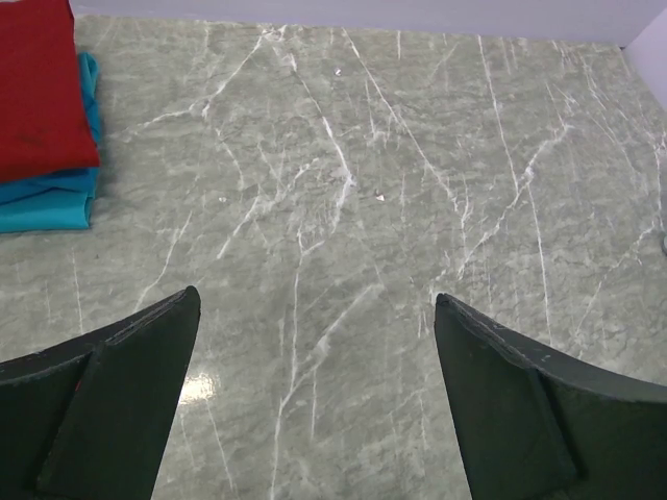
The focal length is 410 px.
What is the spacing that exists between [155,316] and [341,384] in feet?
0.93

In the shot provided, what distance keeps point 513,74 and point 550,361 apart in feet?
2.24

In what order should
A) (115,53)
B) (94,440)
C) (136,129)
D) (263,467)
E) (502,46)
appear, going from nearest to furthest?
(94,440), (263,467), (136,129), (115,53), (502,46)

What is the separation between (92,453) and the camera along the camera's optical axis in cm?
8.4

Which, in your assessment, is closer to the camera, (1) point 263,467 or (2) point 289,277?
(1) point 263,467

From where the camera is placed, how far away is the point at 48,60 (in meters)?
0.35

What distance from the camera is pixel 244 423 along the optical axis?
1.112 feet

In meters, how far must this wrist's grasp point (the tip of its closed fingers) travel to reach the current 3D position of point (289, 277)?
0.26

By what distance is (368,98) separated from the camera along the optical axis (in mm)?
538

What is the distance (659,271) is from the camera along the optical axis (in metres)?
0.54

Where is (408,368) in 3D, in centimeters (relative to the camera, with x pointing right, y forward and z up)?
(7.3, 39.4, -11.2)

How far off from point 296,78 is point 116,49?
0.698 feet

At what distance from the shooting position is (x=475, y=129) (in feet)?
1.85

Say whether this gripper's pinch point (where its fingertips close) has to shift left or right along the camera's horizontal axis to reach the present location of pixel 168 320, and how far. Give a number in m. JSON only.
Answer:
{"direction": "left", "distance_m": 0.043}

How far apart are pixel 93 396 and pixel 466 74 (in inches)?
25.90

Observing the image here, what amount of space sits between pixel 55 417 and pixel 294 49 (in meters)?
0.56

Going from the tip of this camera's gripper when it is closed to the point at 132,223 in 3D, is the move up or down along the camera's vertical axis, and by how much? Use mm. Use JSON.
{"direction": "up", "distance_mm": 46}

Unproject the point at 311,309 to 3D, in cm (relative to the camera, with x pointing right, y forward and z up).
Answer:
(-2.0, 39.5, -5.5)

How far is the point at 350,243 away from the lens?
437mm

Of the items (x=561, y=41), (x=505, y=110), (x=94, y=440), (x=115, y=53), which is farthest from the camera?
(x=561, y=41)

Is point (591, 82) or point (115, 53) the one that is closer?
point (115, 53)

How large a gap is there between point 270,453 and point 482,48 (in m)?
0.66

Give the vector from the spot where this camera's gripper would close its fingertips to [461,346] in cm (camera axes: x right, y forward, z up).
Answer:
(4.3, -3.2, -0.9)

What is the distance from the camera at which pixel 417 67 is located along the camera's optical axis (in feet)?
1.94

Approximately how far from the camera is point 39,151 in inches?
12.14

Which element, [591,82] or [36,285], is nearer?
[36,285]

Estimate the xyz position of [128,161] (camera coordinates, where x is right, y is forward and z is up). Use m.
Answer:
(-0.207, 0.413, 0.093)
